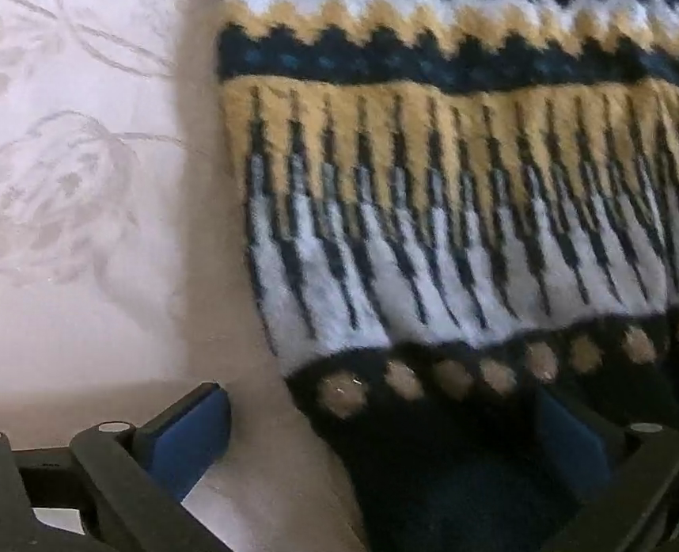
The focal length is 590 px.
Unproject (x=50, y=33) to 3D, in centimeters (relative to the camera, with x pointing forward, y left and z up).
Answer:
(18.0, 10.5, 8.6)

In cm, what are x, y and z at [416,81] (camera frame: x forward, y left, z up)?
(19.3, -2.6, 6.6)

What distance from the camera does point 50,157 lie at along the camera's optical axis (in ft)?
0.552

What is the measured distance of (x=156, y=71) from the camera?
7.23 inches

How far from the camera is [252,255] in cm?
16.6

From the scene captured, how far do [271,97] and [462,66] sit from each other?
7.1 cm

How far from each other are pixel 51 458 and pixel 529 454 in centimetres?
12.6

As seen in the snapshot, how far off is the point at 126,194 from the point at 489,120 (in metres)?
0.122

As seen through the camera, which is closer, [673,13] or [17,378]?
[17,378]

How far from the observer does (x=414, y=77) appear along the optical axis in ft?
0.634

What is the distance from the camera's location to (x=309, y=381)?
0.516ft

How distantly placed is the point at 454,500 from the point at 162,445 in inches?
3.24

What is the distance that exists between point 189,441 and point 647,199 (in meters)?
0.170

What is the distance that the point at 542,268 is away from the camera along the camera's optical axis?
17.9cm

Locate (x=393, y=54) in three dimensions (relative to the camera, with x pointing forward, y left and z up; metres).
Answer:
(0.194, -0.018, 0.077)

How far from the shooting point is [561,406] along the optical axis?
0.409ft

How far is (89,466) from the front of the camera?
0.274 feet

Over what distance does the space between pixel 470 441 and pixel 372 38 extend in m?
0.138

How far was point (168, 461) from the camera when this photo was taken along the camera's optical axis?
0.111 metres
